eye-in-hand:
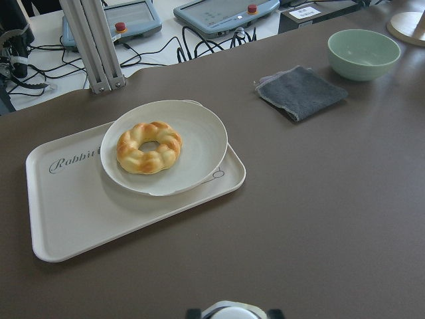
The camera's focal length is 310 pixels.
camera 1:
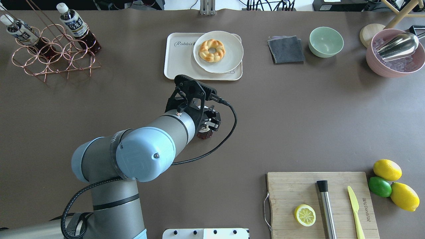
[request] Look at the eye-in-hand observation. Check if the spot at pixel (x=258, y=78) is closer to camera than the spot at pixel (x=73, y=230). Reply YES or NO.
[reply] NO
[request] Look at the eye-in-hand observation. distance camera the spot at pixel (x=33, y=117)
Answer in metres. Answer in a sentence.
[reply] The distance from the camera to the spot at pixel (x=33, y=117) is 0.577 meters.
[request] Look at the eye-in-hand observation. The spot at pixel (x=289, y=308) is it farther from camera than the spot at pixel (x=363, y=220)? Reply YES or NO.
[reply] NO
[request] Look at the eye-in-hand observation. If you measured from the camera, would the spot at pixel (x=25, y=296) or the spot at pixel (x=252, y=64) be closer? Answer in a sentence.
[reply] Of the spot at pixel (x=25, y=296) and the spot at pixel (x=252, y=64), the camera is closer to the spot at pixel (x=25, y=296).
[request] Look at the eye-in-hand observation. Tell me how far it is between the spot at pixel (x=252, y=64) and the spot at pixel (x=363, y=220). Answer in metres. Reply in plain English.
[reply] Straight-line distance, the spot at pixel (x=252, y=64) to the spot at pixel (x=363, y=220): 0.400 meters.
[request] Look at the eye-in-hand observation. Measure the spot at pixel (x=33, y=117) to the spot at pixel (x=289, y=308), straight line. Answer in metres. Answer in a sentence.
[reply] A straight line from the spot at pixel (x=33, y=117) to the spot at pixel (x=289, y=308) would be 0.540 meters long.
